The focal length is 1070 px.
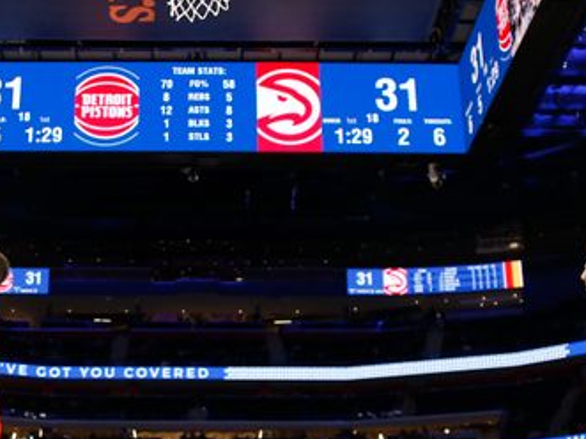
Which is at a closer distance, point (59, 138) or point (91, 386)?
point (59, 138)

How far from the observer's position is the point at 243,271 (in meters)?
30.2

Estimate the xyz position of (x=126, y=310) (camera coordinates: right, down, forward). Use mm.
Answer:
(-4933, 2698, 31206)

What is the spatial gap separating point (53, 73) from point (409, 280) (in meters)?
16.4

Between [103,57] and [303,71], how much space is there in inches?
207

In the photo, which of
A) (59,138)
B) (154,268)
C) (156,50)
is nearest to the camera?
(59,138)

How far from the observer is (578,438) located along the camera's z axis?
26693 mm

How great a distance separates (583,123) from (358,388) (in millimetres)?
13522

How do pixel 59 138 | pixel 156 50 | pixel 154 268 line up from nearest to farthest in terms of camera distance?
pixel 59 138 < pixel 156 50 < pixel 154 268

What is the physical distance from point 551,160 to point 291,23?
13.0 metres

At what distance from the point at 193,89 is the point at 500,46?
4.23m

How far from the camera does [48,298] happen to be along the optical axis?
2994 centimetres

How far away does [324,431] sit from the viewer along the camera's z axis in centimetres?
3172

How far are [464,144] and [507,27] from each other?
6.36 ft

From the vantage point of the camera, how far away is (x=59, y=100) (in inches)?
596

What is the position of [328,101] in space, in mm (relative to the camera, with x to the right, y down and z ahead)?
(484, -1673, 15589)

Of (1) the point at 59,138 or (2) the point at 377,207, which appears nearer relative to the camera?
(1) the point at 59,138

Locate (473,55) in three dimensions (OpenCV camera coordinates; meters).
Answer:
(2.54, -2.31, 15.82)

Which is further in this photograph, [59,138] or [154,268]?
[154,268]

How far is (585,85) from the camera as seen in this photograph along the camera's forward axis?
18.8m

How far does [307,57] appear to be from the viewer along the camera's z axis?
19.3m

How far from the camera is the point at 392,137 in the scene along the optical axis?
15.5 m

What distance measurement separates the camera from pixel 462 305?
31.3 m
